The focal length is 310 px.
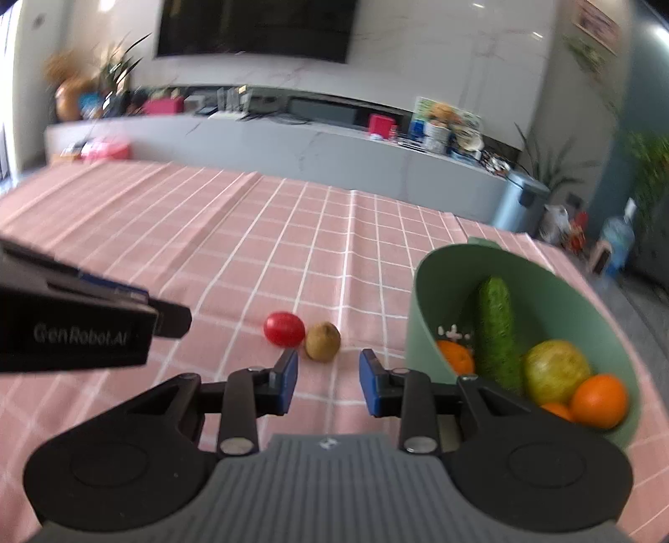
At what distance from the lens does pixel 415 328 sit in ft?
0.52

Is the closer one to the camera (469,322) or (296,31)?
(469,322)

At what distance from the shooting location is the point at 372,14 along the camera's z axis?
1.23 meters

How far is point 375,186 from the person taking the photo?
161.2cm

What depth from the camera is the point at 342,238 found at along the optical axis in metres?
0.37

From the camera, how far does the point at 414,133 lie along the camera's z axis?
1.61 metres

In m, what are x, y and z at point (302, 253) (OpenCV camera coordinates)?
(-0.029, -0.030, 0.329)

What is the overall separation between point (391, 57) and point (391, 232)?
154.6 cm

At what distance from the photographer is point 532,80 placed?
50.68 inches

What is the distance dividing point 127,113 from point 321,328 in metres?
2.25

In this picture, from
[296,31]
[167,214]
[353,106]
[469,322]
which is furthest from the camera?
[353,106]

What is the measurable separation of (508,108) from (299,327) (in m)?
1.95

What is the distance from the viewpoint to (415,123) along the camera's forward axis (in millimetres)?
1584

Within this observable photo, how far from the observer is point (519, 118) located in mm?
1457

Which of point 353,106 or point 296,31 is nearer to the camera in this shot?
point 296,31

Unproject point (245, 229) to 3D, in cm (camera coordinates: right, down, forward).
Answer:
(-9.8, -6.0, 35.0)

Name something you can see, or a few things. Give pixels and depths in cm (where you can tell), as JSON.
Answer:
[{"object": "bowl", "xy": [427, 301]}, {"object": "tomato", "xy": [284, 329], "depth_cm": 21.4}, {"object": "kiwi", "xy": [322, 341], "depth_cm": 20.7}]

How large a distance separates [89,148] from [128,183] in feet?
5.40
